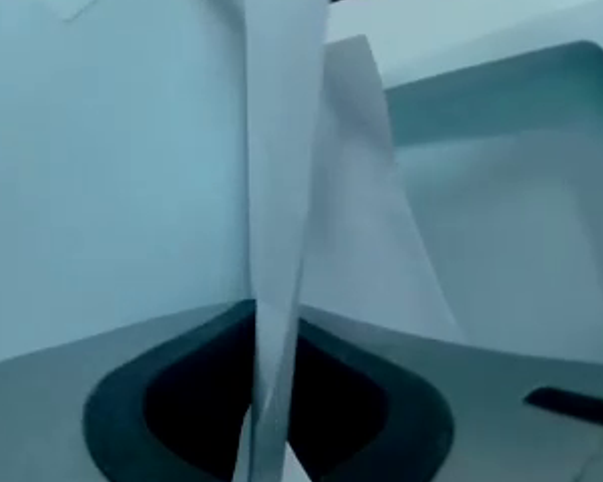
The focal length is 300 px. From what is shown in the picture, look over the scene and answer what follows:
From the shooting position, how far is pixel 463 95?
0.244m

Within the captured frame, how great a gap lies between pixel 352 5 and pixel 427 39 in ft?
0.673

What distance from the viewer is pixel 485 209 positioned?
0.239 metres

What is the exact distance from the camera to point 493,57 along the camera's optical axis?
0.673ft

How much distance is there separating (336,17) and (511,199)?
16.68 inches

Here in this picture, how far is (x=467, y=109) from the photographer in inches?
9.81

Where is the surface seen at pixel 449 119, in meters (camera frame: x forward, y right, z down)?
(0.259, 0.141, -0.106)

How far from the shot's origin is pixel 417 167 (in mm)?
276

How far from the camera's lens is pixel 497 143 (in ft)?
0.806

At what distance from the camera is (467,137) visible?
258mm

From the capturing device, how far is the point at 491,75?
217mm

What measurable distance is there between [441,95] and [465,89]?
2.2cm

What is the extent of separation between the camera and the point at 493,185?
240 mm

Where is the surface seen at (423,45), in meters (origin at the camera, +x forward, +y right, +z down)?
(0.321, 0.161, -0.232)

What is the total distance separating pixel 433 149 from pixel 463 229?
81 mm

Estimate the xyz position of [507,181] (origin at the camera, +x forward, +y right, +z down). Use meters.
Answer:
(0.235, 0.174, -0.041)

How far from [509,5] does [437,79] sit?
205mm

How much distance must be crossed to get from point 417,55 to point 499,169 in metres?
0.184
